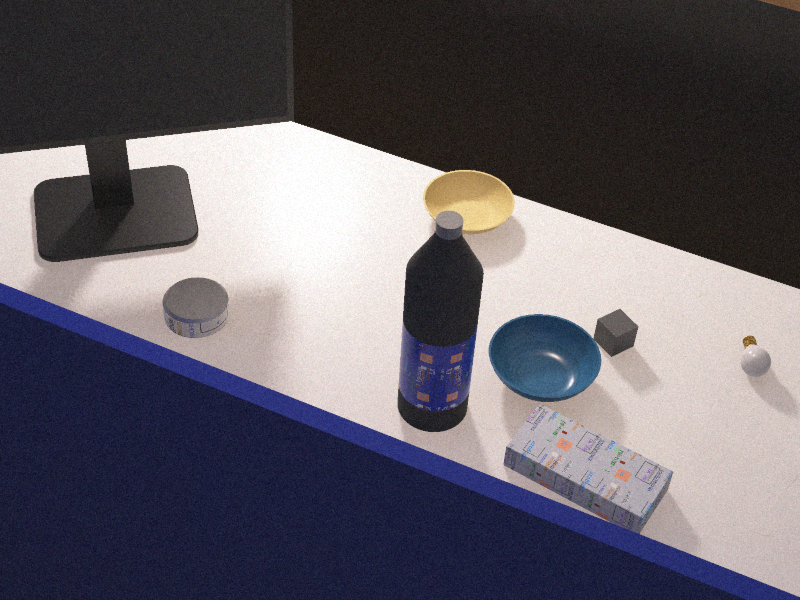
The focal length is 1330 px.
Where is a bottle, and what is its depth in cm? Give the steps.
Location: (439, 328)
Endpoints: (403, 317), (477, 325)
Span in pixels = √((477 − 403)² + (325 − 317)²) = 74 px
True span ≈ 8.5 cm
Depth = focal length × true span ÷ span in pixels = 1330 × 8.5 ÷ 74 = 152.8 cm
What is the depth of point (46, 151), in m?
1.975
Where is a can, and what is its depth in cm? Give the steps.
Location: (196, 307)
Endpoints: (163, 307), (228, 307)
Span in pixels = 228 − 163 = 65 px
True span ≈ 8.3 cm
Depth = focal length × true span ÷ span in pixels = 1330 × 8.3 ÷ 65 = 169.8 cm
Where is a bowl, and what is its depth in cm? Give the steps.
Location: (470, 199)
Endpoints: (423, 202), (514, 202)
Span in pixels = 514 − 423 = 91 px
True span ≈ 13.0 cm
Depth = focal length × true span ÷ span in pixels = 1330 × 13.0 ÷ 91 = 190.0 cm
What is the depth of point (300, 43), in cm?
240.5
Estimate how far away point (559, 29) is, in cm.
214.7
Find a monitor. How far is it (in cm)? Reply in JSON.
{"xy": [129, 93], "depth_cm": 174.0}
